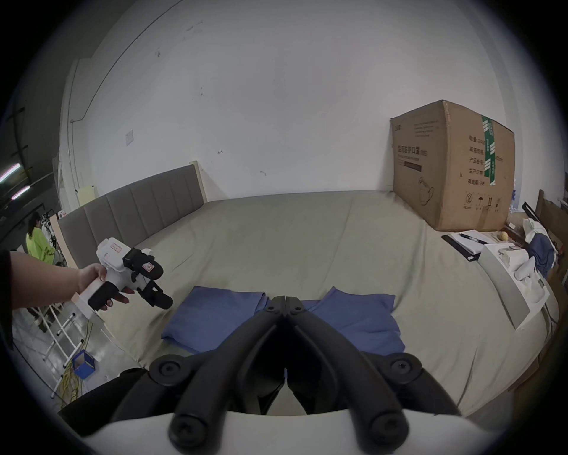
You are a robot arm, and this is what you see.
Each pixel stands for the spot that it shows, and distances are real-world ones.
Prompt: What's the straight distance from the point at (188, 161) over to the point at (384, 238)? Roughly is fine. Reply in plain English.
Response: Close to 1549 mm.

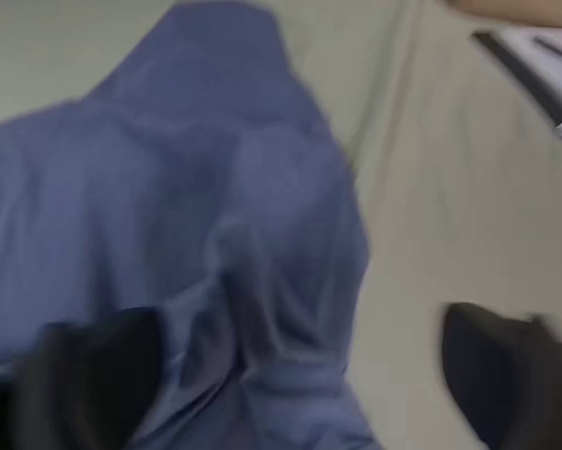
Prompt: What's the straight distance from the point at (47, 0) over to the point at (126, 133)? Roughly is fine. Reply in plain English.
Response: Close to 418 mm.

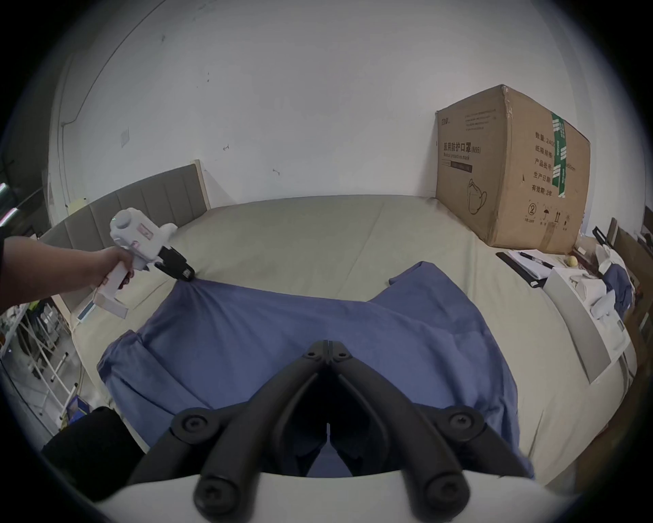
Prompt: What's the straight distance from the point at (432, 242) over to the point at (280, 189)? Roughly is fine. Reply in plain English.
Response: Close to 933 mm.

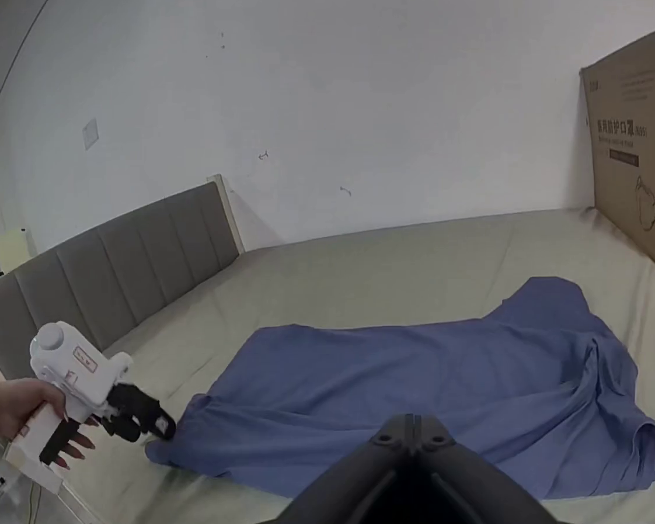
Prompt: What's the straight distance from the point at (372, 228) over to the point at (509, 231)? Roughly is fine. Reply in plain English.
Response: Close to 561 mm.

